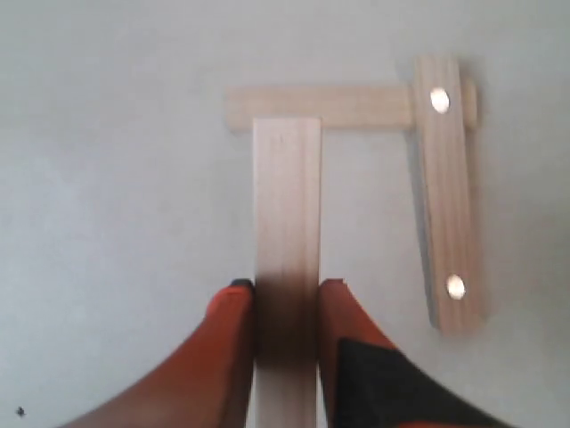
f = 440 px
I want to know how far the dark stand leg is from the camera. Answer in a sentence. The camera can't see the dark stand leg from here.
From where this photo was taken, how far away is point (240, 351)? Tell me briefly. Roughly 8.0 centimeters.
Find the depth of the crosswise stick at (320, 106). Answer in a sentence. I'd say 19.4 centimeters.
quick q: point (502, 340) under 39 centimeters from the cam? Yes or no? yes
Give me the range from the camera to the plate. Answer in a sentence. I'd need a view that shows the plate, and this one doesn't.
